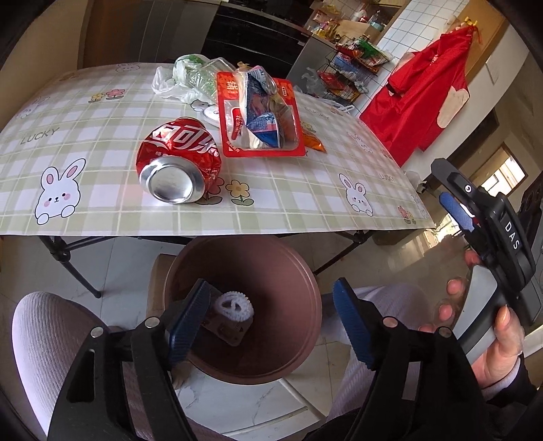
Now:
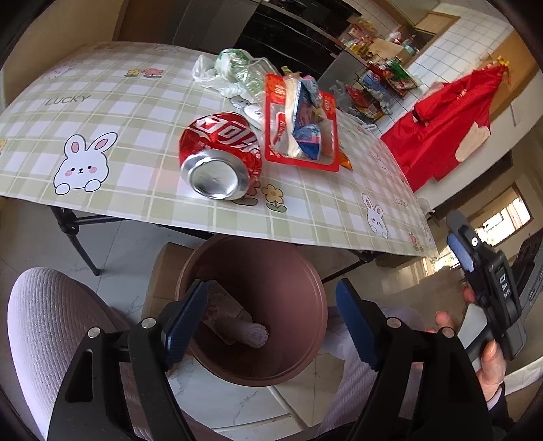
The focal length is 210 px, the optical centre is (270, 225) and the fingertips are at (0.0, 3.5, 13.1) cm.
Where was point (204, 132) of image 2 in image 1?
[161, 142]
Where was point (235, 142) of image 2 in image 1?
[191, 145]
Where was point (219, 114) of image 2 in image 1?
[172, 121]
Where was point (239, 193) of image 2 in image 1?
[196, 194]
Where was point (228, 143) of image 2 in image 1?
[184, 147]
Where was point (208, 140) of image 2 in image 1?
[165, 149]
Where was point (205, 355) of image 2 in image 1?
[204, 361]
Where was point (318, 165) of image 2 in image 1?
[282, 152]
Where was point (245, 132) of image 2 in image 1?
[199, 134]
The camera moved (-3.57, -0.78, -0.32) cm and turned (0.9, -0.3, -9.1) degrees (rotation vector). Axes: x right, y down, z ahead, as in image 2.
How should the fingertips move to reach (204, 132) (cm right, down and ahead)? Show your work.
Match in image 1: (161, 142)
Lens distortion: too large to triangulate
Estimated depth ≈ 21.5 cm
Right of the camera ≈ -7.5 cm
Down from the camera ≈ -10.6 cm
From the fingertips = (right, down, depth) - fingertips = (-7.5, -10.6, 21.5) - (0.0, 3.5, 13.1) = (-7.5, -14.1, 8.4) cm
Between the fingers? no
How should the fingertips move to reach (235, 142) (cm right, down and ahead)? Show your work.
Match in image 1: (191, 145)
Lens distortion: too large to triangulate
Estimated depth ≈ 22.9 cm
Right of the camera ≈ -4.1 cm
Down from the camera ≈ -9.7 cm
From the fingertips = (right, down, depth) - fingertips = (-4.1, -9.7, 22.9) - (0.0, 3.5, 13.1) = (-4.1, -13.2, 9.8) cm
Between the fingers? no
